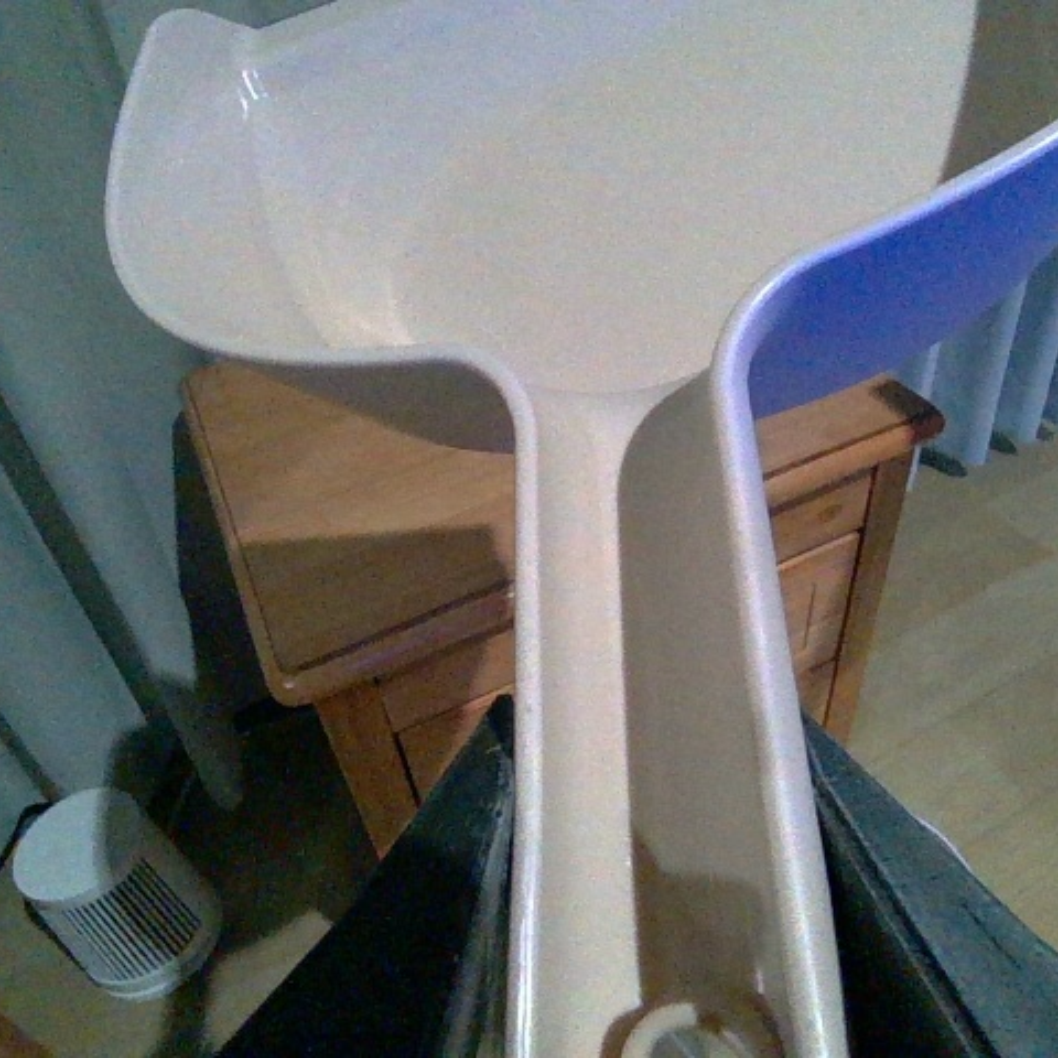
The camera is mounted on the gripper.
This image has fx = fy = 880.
Next: overall length of the small white ribbed cylinder at column 120, row 887. Report lengths in millimetres. Digits only.

206

What depth would a depth sensor at the camera report for the small white ribbed cylinder at column 120, row 887, in millimetres? Digits only.

749

